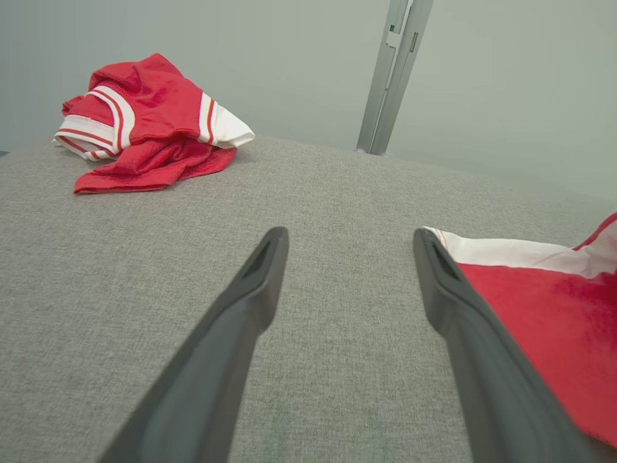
From the lens, the garment at column 145, row 121 is about 11.6 inches away.
The garment at column 145, row 121 is roughly 5.9 inches across.
